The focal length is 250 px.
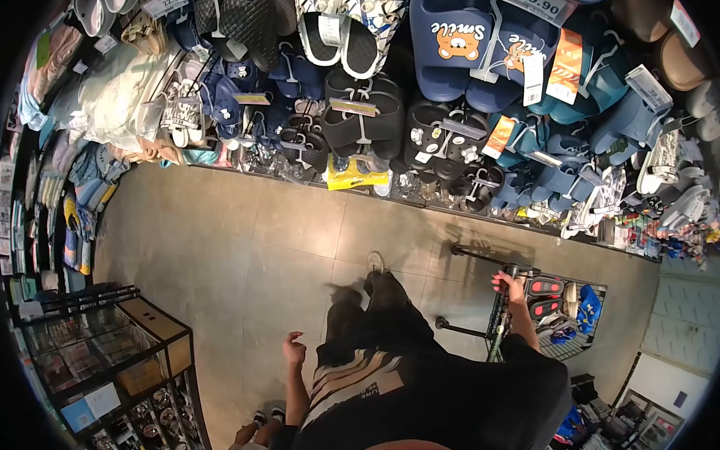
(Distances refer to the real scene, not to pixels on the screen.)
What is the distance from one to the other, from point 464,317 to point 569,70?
159.3 centimetres

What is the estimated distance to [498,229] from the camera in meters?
1.487

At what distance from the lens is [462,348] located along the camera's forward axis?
1541 mm

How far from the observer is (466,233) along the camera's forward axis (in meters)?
1.539

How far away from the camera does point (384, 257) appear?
5.191 ft

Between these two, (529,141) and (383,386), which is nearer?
(383,386)

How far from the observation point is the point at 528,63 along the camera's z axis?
8.61 inches

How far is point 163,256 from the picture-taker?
175.4 centimetres

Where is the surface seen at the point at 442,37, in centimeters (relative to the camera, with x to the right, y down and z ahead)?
(10.2, -23.6, 23.0)

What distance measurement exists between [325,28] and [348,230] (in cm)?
129.3

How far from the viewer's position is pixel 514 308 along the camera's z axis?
0.564m

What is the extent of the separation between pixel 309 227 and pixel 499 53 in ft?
4.878

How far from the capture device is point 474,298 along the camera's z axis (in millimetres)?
1511

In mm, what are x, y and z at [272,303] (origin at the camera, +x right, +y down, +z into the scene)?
(-601, 543, 1565)

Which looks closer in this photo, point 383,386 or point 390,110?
point 383,386

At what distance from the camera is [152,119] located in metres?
0.619

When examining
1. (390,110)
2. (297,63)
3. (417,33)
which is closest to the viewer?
(417,33)

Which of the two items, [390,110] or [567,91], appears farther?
[390,110]

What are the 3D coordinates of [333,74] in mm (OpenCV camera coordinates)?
(-73, -393, 558)

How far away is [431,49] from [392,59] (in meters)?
0.375

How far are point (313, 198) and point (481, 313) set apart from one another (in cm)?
138.9

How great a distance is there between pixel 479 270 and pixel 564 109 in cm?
131.8

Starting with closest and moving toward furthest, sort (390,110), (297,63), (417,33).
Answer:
(417,33)
(390,110)
(297,63)
